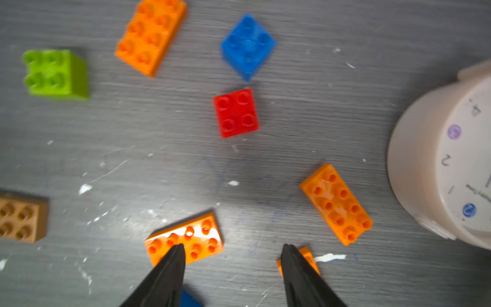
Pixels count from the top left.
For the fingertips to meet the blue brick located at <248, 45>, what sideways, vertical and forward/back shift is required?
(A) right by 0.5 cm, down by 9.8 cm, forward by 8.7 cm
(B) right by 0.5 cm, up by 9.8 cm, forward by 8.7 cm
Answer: B
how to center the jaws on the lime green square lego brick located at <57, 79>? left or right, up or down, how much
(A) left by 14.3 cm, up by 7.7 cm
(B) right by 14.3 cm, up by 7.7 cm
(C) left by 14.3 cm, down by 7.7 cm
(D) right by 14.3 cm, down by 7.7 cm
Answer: A
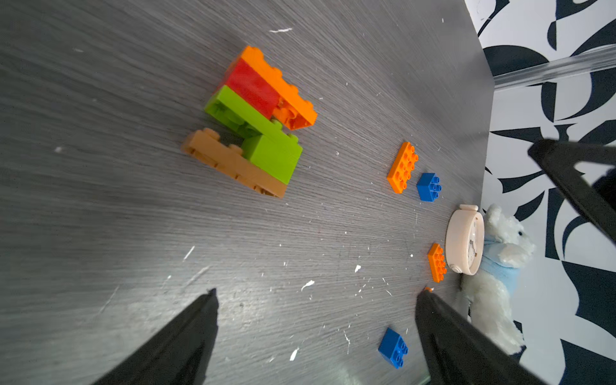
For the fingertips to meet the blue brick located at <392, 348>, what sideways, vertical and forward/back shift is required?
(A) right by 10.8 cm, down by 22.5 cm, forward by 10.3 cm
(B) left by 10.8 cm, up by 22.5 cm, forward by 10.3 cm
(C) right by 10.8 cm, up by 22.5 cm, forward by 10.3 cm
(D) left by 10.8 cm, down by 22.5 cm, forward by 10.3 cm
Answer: A
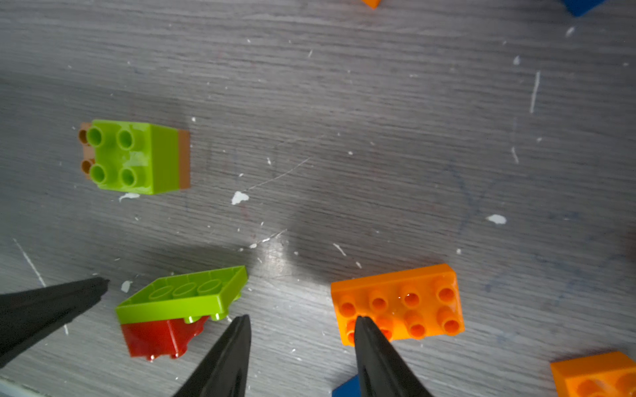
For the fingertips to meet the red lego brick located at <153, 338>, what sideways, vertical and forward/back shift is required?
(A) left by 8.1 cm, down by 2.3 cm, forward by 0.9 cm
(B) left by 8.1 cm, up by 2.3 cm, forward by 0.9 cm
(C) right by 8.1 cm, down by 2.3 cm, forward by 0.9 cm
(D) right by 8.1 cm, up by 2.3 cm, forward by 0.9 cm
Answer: A
